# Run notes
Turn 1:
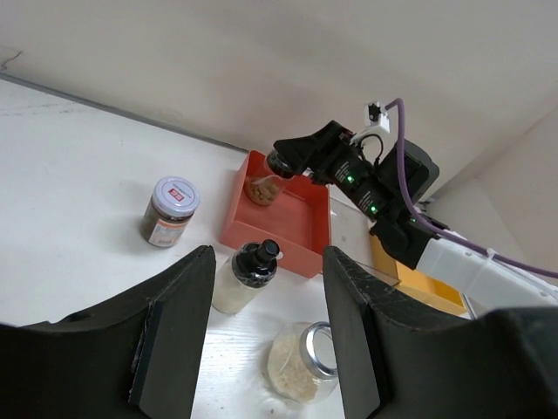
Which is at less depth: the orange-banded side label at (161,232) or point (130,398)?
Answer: Point (130,398).
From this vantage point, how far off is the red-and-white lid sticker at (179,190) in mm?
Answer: 460 mm.
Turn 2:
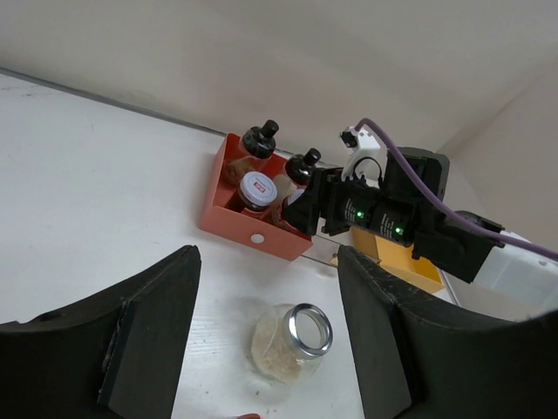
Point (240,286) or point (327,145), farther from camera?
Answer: Point (327,145).
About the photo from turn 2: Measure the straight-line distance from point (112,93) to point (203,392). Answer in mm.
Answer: 523 mm.
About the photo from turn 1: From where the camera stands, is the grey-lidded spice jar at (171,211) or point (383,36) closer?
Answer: The grey-lidded spice jar at (171,211).
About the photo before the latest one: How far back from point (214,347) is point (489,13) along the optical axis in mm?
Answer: 146 mm.
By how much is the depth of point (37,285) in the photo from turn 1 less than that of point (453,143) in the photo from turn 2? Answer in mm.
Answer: 569 mm.
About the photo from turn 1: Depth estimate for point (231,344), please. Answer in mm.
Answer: 473 mm.
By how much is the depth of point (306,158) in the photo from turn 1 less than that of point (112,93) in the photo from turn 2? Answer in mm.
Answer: 80 mm.
